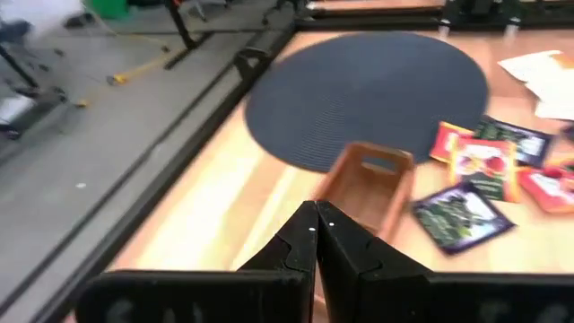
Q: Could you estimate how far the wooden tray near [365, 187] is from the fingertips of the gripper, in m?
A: 0.24
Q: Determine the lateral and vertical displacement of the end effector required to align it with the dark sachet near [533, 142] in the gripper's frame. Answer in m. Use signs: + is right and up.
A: [0.27, -0.03]
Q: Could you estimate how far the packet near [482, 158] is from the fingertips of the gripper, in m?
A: 0.31
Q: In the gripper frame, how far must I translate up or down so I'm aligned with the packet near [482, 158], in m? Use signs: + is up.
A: -0.05
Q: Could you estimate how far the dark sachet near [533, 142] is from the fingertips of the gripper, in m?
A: 0.36
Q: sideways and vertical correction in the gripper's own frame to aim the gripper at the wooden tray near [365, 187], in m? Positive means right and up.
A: [0.08, -0.08]
